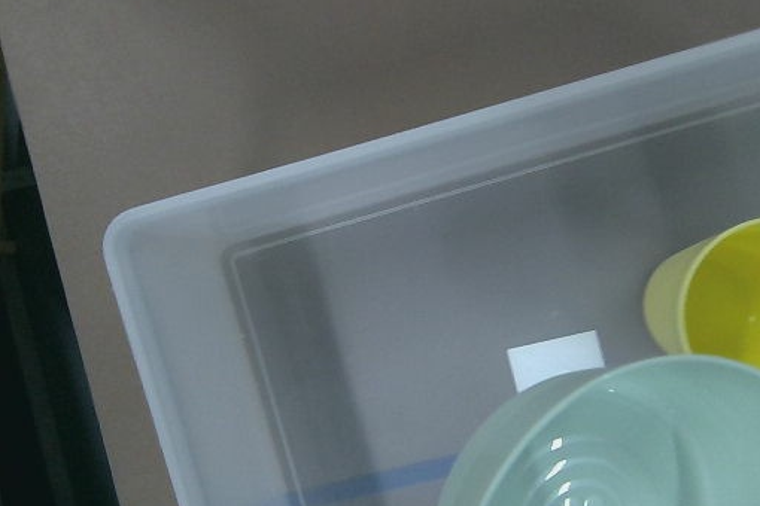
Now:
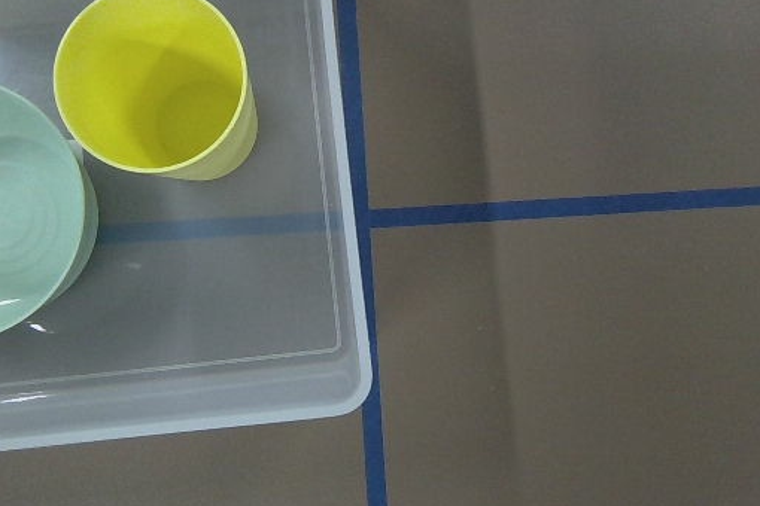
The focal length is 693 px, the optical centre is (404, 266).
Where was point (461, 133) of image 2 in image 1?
out of view
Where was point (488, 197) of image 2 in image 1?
out of view
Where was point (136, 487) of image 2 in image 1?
out of view
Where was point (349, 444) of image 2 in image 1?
out of view
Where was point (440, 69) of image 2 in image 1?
out of view
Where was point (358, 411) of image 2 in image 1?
out of view
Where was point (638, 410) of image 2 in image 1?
out of view
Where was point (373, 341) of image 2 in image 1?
out of view
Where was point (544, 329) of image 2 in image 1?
out of view
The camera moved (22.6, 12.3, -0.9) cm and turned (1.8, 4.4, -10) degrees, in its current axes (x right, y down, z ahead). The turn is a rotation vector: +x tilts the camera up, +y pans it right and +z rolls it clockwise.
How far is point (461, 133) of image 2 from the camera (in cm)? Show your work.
Same point in image 1: out of view, so can't triangulate
Depth by eye ≈ 36.9 cm
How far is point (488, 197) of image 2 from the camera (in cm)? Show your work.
Same point in image 1: out of view, so can't triangulate
Depth by eye ≈ 36.9 cm
